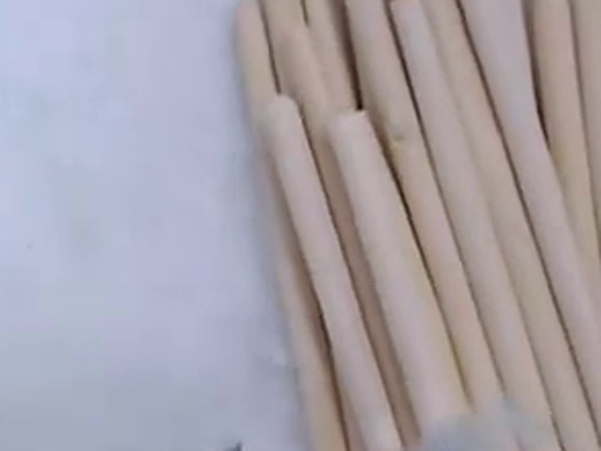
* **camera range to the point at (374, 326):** 0.145 m
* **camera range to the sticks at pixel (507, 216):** 0.143 m
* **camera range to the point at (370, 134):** 0.141 m
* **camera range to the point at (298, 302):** 0.147 m
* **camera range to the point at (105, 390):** 0.153 m
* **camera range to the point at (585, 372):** 0.144 m
